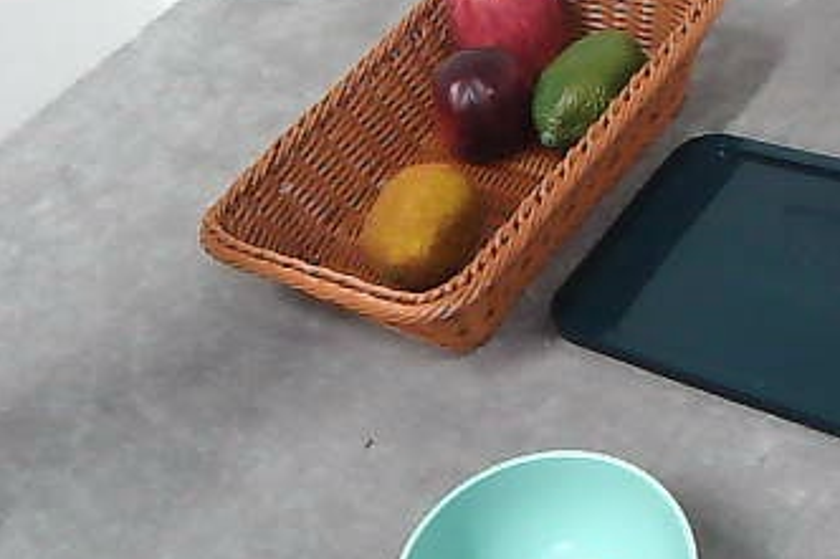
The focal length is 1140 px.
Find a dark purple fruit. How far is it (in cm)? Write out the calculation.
Position in the image: (476, 102)
Edge pixels: (483, 49), (483, 160)
Span in pixels = 160 - 49 = 111 px
True span: about 6.1 cm
Depth = focal length * true span / span in pixels = 1140 * 6.1 / 111 = 62.6 cm
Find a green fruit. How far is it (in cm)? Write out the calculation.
Position in the image: (590, 84)
Edge pixels: (536, 133), (625, 33)
Span in pixels = sqrt((625 - 536)^2 + (133 - 33)^2) = 134 px
True span: about 7.5 cm
Depth = focal length * true span / span in pixels = 1140 * 7.5 / 134 = 63.8 cm
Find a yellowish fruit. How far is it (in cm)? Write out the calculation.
Position in the image: (423, 221)
Edge pixels: (374, 272), (469, 177)
Span in pixels = sqrt((469 - 374)^2 + (272 - 177)^2) = 134 px
True span: about 6.8 cm
Depth = focal length * true span / span in pixels = 1140 * 6.8 / 134 = 57.9 cm
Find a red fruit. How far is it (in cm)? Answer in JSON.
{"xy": [509, 6], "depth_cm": 66.0}
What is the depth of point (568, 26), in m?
0.691
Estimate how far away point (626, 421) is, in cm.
53.8
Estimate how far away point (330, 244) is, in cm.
66.8
